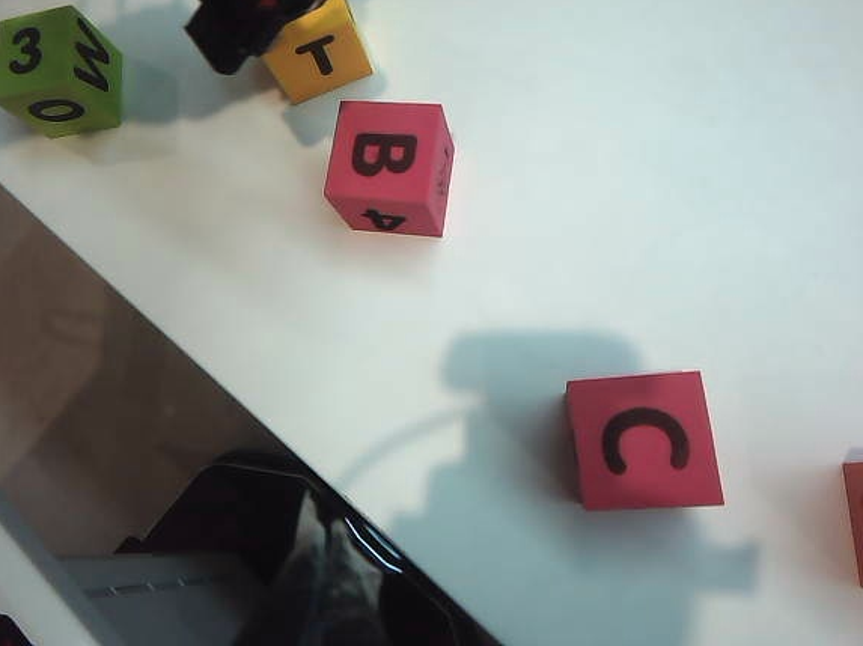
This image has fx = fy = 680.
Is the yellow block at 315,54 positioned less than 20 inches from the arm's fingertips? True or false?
true
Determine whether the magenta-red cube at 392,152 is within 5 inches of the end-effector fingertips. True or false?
false
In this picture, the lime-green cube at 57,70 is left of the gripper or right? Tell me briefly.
Confirmed: left.
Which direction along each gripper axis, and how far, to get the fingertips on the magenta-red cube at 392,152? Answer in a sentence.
You'd move 0.2 inches to the right, 1.4 inches down and 9.6 inches forward.
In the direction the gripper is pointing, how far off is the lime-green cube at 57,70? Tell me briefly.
Around 12.6 inches to go.
